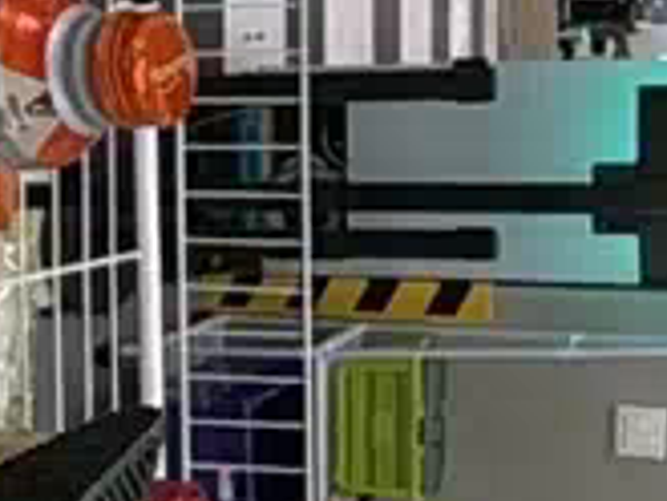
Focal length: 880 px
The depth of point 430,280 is 7.2 feet.
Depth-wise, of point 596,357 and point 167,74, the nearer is point 167,74.
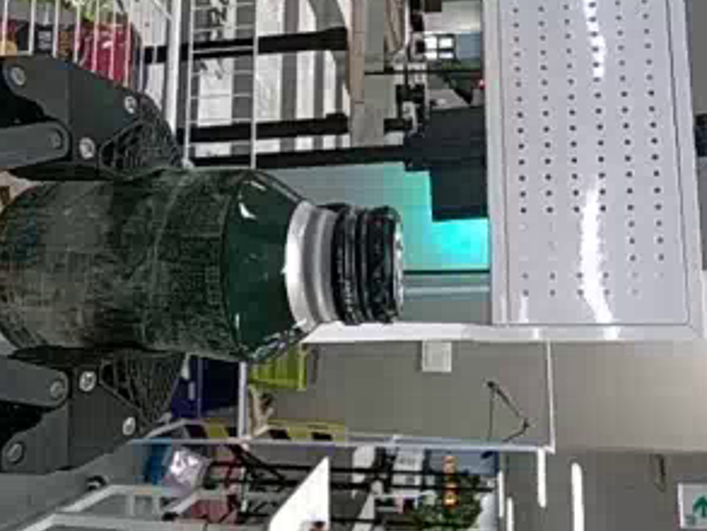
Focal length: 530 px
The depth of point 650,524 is 8.2 feet.
